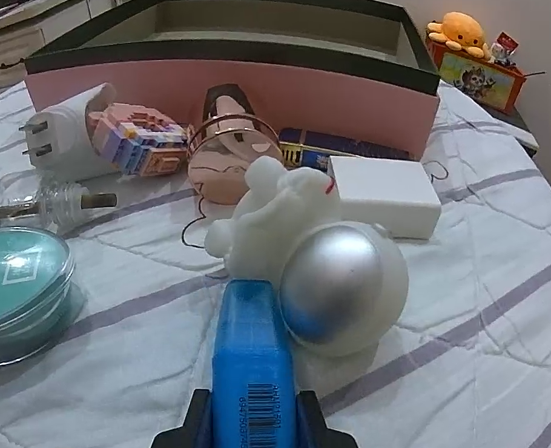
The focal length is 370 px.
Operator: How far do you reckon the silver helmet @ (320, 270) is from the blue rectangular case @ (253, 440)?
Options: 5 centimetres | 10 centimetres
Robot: 5 centimetres
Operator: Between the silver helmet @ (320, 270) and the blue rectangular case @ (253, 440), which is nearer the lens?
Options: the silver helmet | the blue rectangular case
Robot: the blue rectangular case
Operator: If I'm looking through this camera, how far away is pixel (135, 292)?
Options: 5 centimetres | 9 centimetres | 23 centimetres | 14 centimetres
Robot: 14 centimetres
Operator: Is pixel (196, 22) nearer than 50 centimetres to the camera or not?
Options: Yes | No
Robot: Yes
